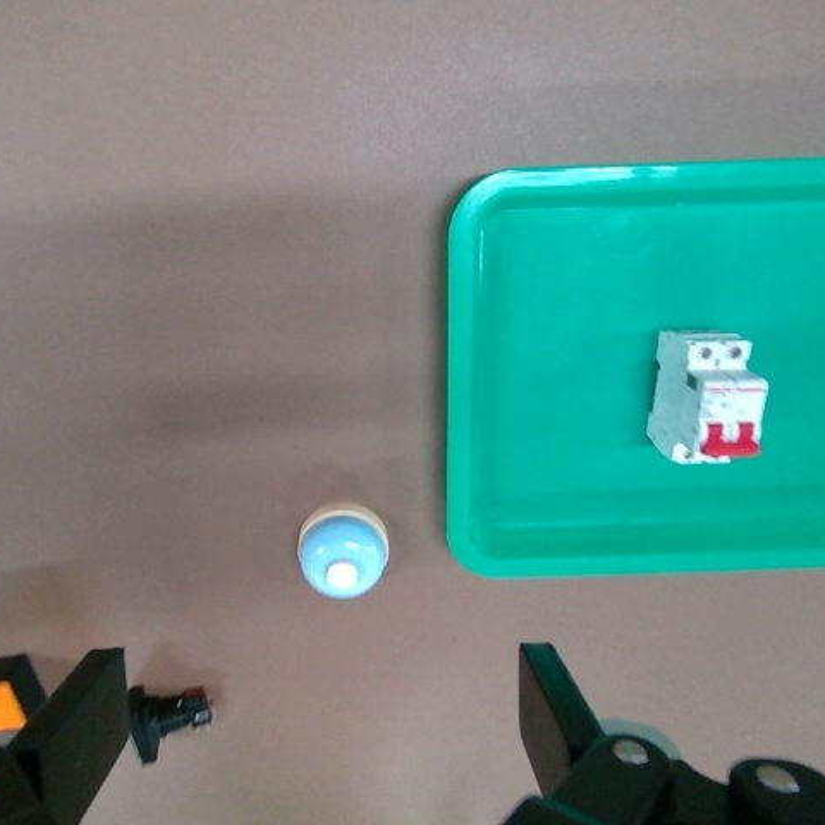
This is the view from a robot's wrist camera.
How far ahead of the fingertips is the white circuit breaker @ <708, 399>, measured along the gripper's pointing direction? -> ~21.2 cm
Say whether I should move up or down, in my camera's view, to point at the white circuit breaker @ <708, 399>. -> up
How far sideways must you move the gripper to be aligned with the white circuit breaker @ <708, 399>? -> right by 20.5 cm
